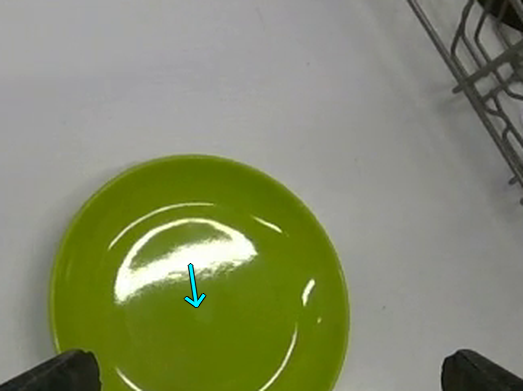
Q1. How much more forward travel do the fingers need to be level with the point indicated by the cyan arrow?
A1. Projected onto the approach axis, the distance from the fingertips to the point indicated by the cyan arrow comes to 106 mm.

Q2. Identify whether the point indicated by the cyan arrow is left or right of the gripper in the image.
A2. The side of the gripper that the point indicated by the cyan arrow is on is the left.

